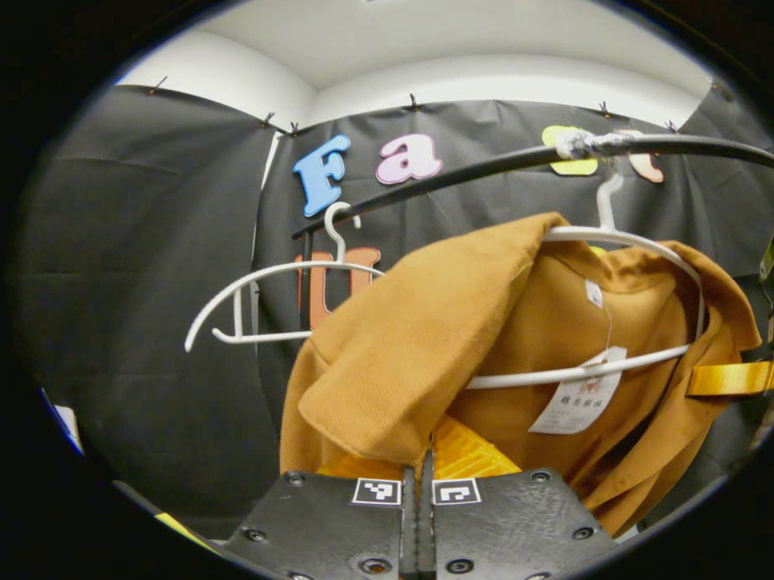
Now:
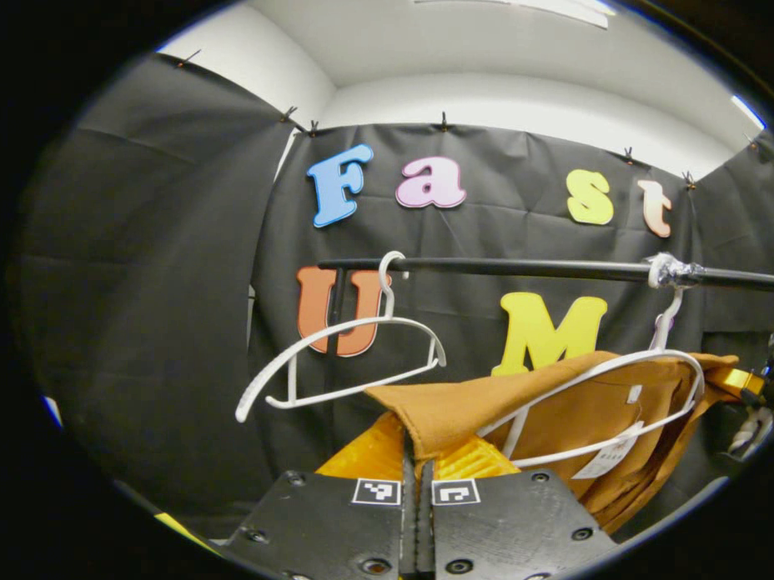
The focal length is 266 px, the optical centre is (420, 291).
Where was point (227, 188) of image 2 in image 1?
[219, 193]
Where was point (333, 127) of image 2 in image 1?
[312, 125]
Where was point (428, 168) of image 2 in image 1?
[403, 146]
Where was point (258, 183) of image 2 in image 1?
[248, 185]
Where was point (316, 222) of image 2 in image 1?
[306, 211]
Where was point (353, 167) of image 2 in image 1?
[333, 156]
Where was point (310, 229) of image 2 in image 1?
[302, 219]
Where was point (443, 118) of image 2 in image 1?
[412, 100]
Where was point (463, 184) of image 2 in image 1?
[438, 155]
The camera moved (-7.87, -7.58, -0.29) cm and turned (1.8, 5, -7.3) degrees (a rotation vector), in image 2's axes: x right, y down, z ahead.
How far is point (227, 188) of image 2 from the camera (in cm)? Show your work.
In image 1: (219, 193)
Lens distortion: too large to triangulate
Estimated depth ~ 58.7 cm
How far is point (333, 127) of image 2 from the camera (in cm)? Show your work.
In image 1: (312, 125)
Lens distortion: too large to triangulate
Estimated depth ~ 81.4 cm
